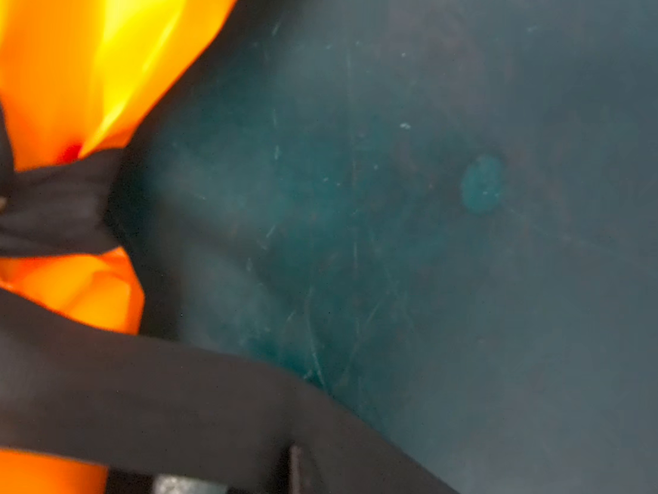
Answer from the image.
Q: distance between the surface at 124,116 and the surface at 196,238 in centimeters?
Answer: 3.6
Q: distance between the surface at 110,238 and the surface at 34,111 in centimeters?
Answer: 2.9
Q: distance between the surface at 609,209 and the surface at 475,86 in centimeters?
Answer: 4.8
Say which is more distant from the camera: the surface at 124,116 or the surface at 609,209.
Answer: surface at 609,209
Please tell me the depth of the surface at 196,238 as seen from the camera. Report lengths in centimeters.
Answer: 10.6
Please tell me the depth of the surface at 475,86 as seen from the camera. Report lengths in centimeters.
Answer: 11.9
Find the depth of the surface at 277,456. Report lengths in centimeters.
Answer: 9.0
